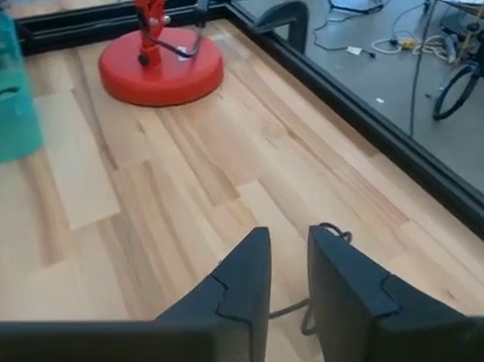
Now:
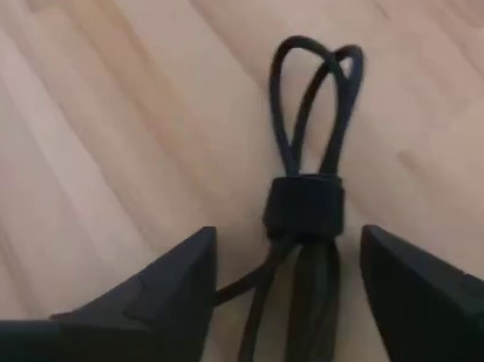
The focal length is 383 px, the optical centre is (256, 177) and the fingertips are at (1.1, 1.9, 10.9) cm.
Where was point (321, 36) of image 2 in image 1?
[334, 223]
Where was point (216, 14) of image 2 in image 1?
[289, 212]
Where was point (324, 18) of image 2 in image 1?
[332, 216]
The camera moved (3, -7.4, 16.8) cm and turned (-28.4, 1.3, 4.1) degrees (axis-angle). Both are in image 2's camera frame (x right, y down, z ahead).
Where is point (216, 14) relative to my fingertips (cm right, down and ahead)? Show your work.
Match in image 1: (289, 212)
Lens distortion: small
With the camera's turn undone = (289, 212) rotated by (28.4, -1.3, -4.1) degrees = (278, 11)
Shift in x = 278 - 216 = 62 px
Pixels from centre = 278 - 256 = 22 px
Depth = (focal length × move right - pixels from centre × move ahead) / shift = (383 × 3 - 22 × 16.8) / 62 = (1149 - 369.6) / 62 = 779.4 / 62 = 12.6 cm
Right of the camera = (x - centre x) × depth / focal length = (216 - 256) × 12.6 / 383 = -1.3 cm
Down from the camera = (y - centre y) × depth / focal length = (14 - 177) × 12.6 / 383 = -5.4 cm
Offset = (right, down, depth) - fingertips = (-1.3, -5.4, 12.6) - (1.1, 1.9, 10.9) = (-2.4, -7.3, 1.7) cm
Would the fingertips close on that exact spot? no
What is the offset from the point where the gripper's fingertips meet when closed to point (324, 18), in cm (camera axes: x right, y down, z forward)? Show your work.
Match in image 1: (332, 216)
Lens distortion: small
With the camera's turn undone = (332, 216) rotated by (28.4, -1.3, -4.1) degrees = (324, 12)
Shift in y = 12 - 18 = -6 px, too small to triangulate
Depth by eye ≈ 13.8 cm
Right of the camera = (x - centre x) × depth / focal length = (324 - 256) × 13.8 / 383 = 2.5 cm
Down from the camera = (y - centre y) × depth / focal length = (18 - 177) × 13.8 / 383 = -5.7 cm
Offset = (right, down, depth) - fingertips = (2.5, -5.7, 13.8) - (1.1, 1.9, 10.9) = (1.4, -7.6, 2.9) cm
Would the fingertips close on that exact spot? no
